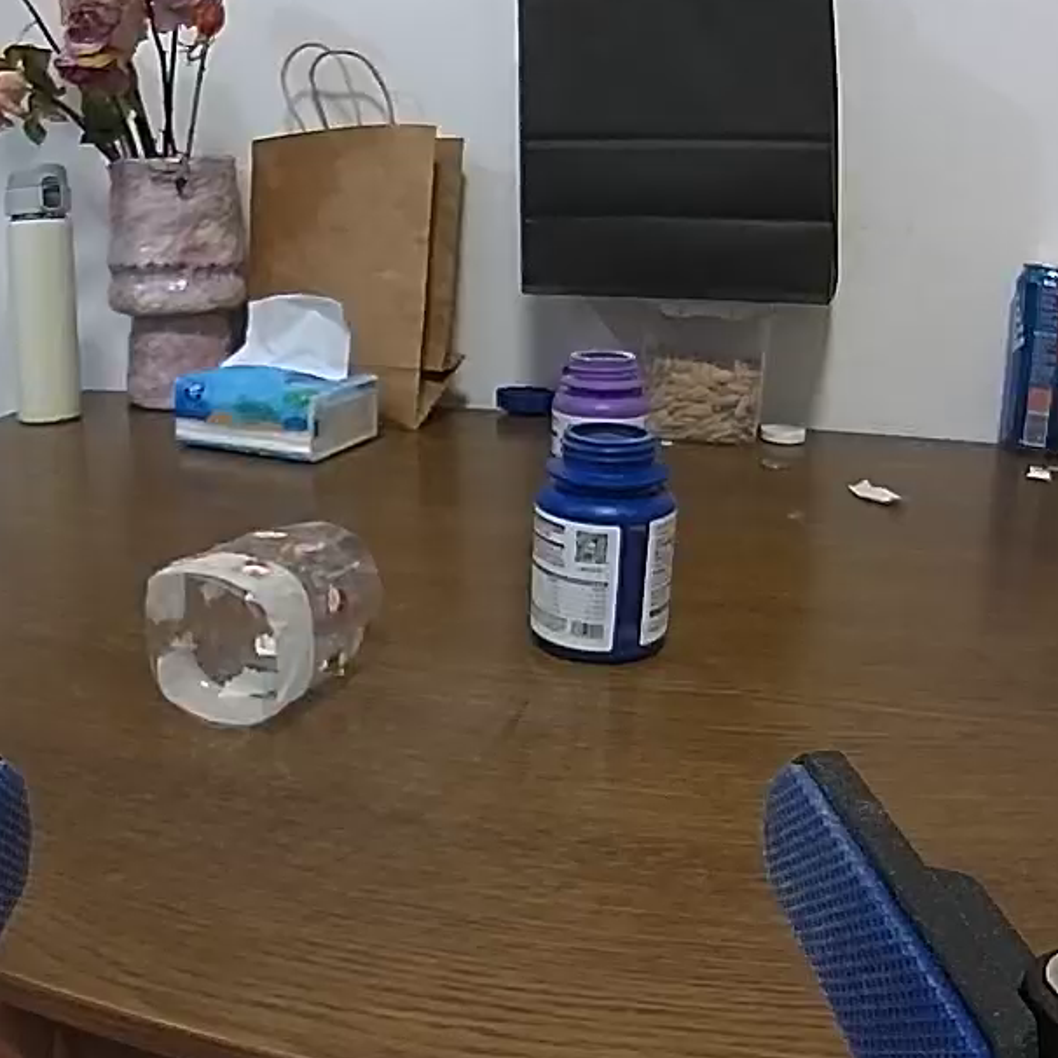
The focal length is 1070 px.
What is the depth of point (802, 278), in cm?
76.1
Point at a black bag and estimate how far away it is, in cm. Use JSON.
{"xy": [680, 68], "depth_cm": 76.6}
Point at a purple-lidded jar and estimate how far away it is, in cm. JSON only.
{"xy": [603, 384], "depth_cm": 65.8}
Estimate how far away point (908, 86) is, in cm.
82.3
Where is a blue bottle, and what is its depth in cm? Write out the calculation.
Pixel: (603, 526)
Opposite edges: (594, 661), (611, 426)
Size in the image = sqrt((611 - 594)^2 + (661 - 426)^2) = 236 px
True size: about 10.2 cm
Depth = focal length * true size / size in the image = 1070 * 10.2 / 236 = 46.2 cm
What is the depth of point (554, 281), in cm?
84.9
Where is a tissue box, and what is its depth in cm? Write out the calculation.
Pixel: (243, 407)
Opposite edges: (173, 406), (378, 419)
Size in the image = sqrt((378 - 173)^2 + (419 - 406)^2) = 205 px
True size: about 16.4 cm
Depth = focal length * true size / size in the image = 1070 * 16.4 / 205 = 85.6 cm
